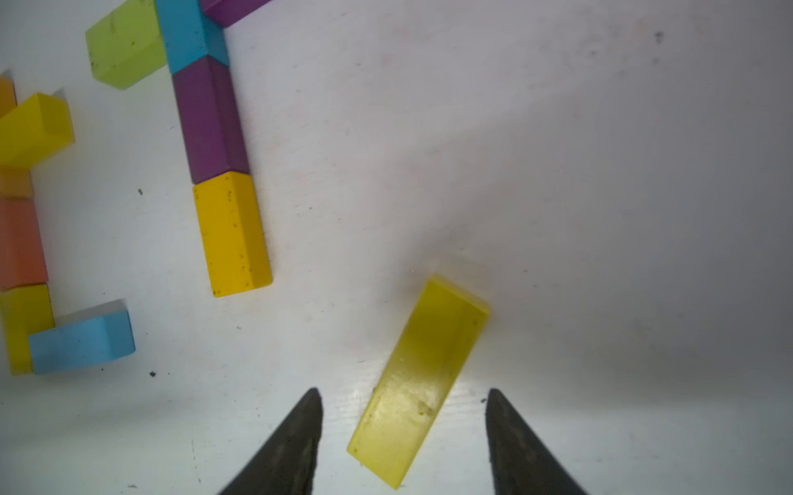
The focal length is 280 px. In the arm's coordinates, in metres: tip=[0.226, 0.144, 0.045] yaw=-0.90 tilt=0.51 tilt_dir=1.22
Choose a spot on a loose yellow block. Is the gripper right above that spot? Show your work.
Loose yellow block: pixel (442, 333)
Where the gripper would land: (418, 366)
Gap right in the picture ≈ 0.010 m
Gap up in the picture ≈ 0.015 m
Picture right, in the arm's axes = (cos(yaw), sin(yaw)) = (cos(-0.90), sin(-0.90)) = (0.622, -0.783)
Picture up, in the arm's axes = (-sin(yaw), cos(yaw)) = (0.783, 0.622)
Move = gap right * picture right + gap up * picture up = 0.010 * (0.622, -0.783) + 0.015 * (0.783, 0.622) = (0.018, 0.001) m
Target = tip + move = (0.226, 0.144) + (0.018, 0.001) = (0.244, 0.145) m
Distance to move = sqrt(0.018^2 + 0.001^2) = 0.018 m
Lined up (within 0.02 m)? 0.018 < 0.02, so yes
